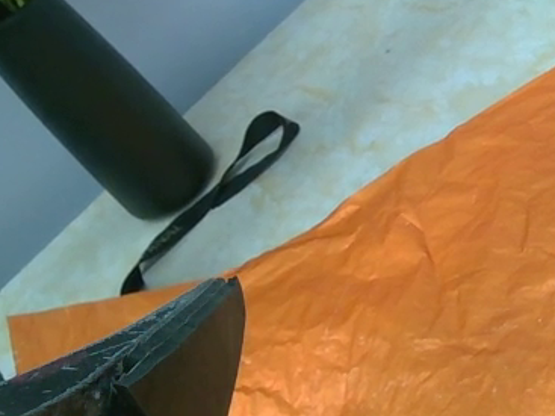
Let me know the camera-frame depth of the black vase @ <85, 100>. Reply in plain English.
Looks like 22.6 inches.

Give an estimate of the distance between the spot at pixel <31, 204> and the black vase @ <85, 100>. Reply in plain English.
~9.7 inches

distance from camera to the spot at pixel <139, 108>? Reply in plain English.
The camera is 23.6 inches from the spot at pixel <139, 108>.

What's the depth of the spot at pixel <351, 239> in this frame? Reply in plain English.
About 19.7 inches.

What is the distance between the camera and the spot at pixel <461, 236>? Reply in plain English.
I'd estimate 17.5 inches.

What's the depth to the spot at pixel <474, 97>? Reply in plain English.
It's 20.9 inches away.

